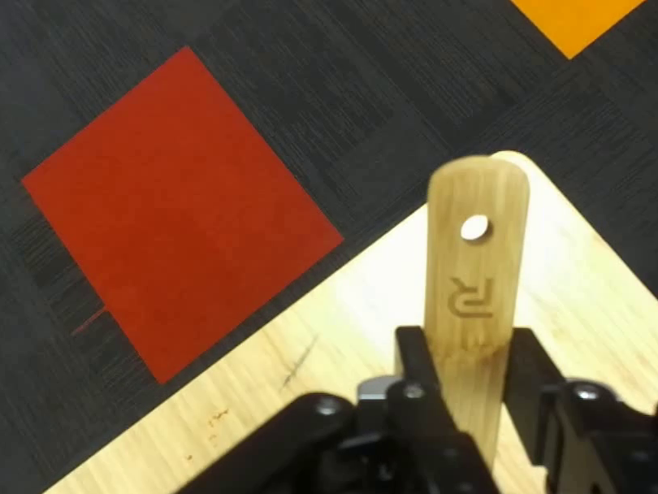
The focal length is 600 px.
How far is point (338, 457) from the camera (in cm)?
11.5
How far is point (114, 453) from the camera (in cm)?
39.5
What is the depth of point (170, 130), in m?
1.391
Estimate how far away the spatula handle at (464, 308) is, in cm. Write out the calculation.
Physical size ≈ 2.4 cm
Edges: (424, 304), (514, 315)
Apparent size = sqrt((514 - 424)^2 + (315 - 304)^2) = 91 px
Distance = focal length * physical size / apparent size = 600 * 2.4 / 91 = 15.8 cm
